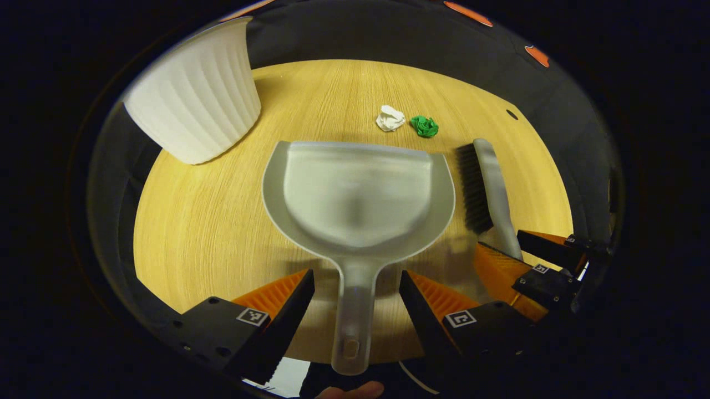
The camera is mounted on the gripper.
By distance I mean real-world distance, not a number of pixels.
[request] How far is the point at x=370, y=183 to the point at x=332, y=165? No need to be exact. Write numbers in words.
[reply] Five centimetres
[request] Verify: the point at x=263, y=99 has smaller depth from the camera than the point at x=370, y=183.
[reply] No
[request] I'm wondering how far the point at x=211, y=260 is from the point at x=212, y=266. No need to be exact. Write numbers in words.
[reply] One centimetre
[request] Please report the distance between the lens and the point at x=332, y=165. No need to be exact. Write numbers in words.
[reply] Nineteen centimetres
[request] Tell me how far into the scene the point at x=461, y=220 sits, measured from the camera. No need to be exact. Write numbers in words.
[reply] Eighteen centimetres
